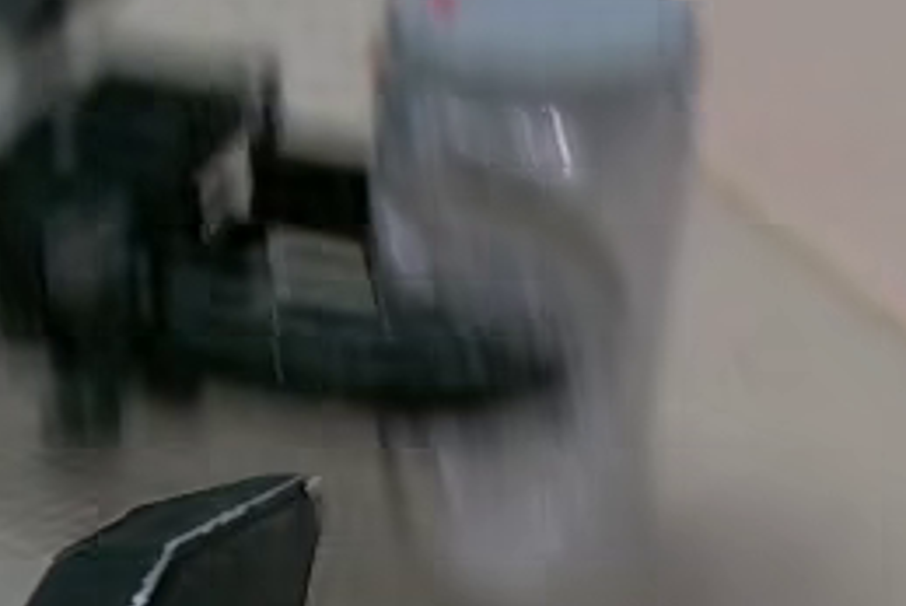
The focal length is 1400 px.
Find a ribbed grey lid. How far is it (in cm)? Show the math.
Location: (491, 15)
Opposite edges: (390, 17), (690, 17)
Span in the image = 690 - 390 = 300 px
Physical span: about 5.2 cm
Depth = focal length * physical span / span in the image = 1400 * 5.2 / 300 = 24.3 cm
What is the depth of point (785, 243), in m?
0.435
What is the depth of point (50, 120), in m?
0.245
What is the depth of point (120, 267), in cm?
23.5
